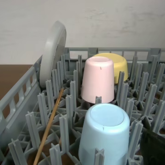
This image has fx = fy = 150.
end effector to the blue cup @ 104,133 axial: 2.6 inches
